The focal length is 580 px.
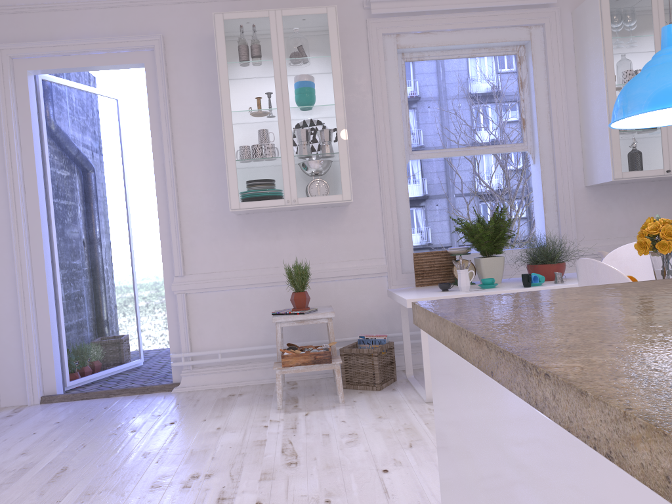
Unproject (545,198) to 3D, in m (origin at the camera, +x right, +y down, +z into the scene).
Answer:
(1.59, -0.41, 4.41)

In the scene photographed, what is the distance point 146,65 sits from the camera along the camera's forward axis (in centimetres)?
423

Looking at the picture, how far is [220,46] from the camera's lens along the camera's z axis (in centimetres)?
382

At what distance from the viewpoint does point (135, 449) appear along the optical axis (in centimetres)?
299

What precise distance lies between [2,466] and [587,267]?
2.88m

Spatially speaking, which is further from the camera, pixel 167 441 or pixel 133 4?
pixel 133 4

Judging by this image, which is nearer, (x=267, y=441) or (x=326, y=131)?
(x=267, y=441)

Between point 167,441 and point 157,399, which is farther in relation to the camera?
point 157,399

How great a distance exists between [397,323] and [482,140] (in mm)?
1554

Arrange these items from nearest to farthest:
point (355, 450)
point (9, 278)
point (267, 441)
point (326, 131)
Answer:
1. point (355, 450)
2. point (267, 441)
3. point (326, 131)
4. point (9, 278)

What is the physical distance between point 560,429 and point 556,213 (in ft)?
13.8

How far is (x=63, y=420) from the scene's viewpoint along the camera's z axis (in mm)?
3654

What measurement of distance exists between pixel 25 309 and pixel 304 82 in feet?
8.30

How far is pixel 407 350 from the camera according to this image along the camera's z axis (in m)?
3.99

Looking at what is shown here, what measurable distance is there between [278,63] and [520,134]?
76.8 inches

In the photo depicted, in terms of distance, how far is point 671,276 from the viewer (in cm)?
246

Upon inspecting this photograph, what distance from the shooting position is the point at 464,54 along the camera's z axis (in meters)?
4.46

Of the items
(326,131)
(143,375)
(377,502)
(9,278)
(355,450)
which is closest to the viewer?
(377,502)

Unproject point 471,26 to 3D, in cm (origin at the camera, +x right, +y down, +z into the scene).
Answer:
(101, -168, 432)

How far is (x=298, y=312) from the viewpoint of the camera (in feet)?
12.1

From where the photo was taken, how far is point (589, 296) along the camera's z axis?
3.41ft

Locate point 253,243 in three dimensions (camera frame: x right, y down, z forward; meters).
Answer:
(-0.60, -0.06, 4.25)

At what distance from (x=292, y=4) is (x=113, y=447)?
318cm
